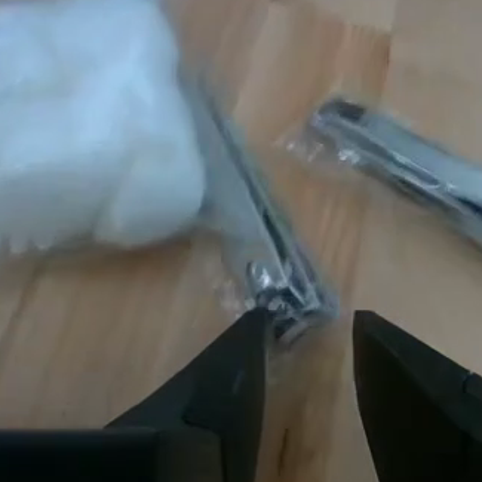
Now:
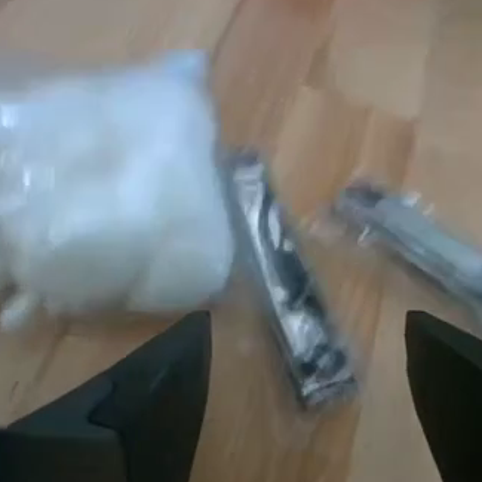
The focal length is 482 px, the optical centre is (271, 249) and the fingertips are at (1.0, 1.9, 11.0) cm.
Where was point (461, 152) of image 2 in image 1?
[441, 61]
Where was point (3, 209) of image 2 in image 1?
out of view
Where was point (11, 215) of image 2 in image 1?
out of view
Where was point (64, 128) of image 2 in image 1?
[11, 56]
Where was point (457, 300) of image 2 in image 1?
[441, 209]
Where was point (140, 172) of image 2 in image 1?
[97, 98]
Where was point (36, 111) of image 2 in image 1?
out of view
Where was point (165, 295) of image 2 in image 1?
[134, 227]
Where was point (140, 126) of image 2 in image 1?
[96, 50]
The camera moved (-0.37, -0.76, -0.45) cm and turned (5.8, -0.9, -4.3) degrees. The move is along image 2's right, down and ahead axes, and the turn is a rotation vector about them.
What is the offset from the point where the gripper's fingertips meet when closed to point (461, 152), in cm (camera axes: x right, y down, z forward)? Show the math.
Match in image 1: (441, 61)
Lens distortion: small
Corrected for the turn = (441, 61) rotated by (-5.8, 0.9, 4.3) degrees = (455, 127)
Shift in y = 127 − 152 = -25 px
Pixels from centre = 127 − 249 = -122 px
Depth = (focal length × move down − pixels from centre × move ahead) / shift = (482 × (-0.76) − (-122) × (-0.45)) / (-25) = (-366.32 − 54.9) / (-25) = -421.22 / (-25) = 16.8 cm
Right of the camera = (x − centre x) × depth / focal length = (461 − 271) × 16.8 / 482 = 6.6 cm
Down from the camera = (y − centre y) × depth / focal length = (152 − 249) × 16.8 / 482 = -3.4 cm
From the fingertips = (right, down, depth) − fingertips = (6.6, -3.4, 16.8) − (1.0, 1.9, 11.0) = (5.6, -5.3, 5.8) cm
Between the fingers? no
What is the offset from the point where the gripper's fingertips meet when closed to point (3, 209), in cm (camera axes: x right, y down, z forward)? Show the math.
Match in image 1: out of view, so can't triangulate
Depth by eye ≈ 10.8 cm
Right of the camera = (x − centre x) × depth / focal length = (3 − 271) × 10.8 / 482 = -6.0 cm
Down from the camera = (y − centre y) × depth / focal length = (209 − 249) × 10.8 / 482 = -0.9 cm
From the fingertips = (right, down, depth) − fingertips = (-6.0, -0.9, 10.8) − (1.0, 1.9, 11.0) = (-7.0, -2.8, -0.2) cm
Between the fingers? no
